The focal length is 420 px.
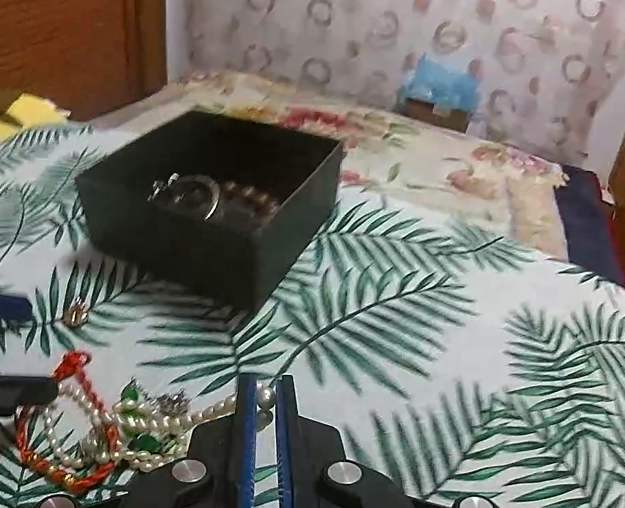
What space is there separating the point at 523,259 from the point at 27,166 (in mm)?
457

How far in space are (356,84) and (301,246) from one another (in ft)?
6.509

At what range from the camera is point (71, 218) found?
0.931 feet

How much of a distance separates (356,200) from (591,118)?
6.607 ft

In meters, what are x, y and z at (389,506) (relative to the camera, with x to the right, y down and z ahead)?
(0.015, 0.046, 0.067)

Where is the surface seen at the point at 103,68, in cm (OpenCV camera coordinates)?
(-63.7, -60.1, 112.5)

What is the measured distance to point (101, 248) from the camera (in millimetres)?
253

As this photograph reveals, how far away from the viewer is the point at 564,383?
8.27 inches

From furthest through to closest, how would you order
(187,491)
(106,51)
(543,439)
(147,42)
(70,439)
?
(147,42) > (106,51) > (543,439) > (70,439) > (187,491)

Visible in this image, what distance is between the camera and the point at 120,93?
124.9cm

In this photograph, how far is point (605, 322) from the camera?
253mm

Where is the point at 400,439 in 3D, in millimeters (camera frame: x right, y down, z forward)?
(42, 84, 178)

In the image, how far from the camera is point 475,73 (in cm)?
181.7

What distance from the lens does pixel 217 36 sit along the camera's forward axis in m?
2.074

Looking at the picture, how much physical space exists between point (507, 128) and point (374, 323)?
2.005 metres

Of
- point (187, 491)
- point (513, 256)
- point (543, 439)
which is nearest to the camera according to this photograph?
point (187, 491)

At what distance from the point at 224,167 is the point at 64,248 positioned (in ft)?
0.452

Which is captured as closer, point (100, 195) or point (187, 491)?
point (187, 491)

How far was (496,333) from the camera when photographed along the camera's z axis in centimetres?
23.6

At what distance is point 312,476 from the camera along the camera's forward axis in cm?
7.7

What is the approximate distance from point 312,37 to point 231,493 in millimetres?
2205

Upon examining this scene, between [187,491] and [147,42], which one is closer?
[187,491]

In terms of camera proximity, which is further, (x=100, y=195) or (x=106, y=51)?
(x=106, y=51)
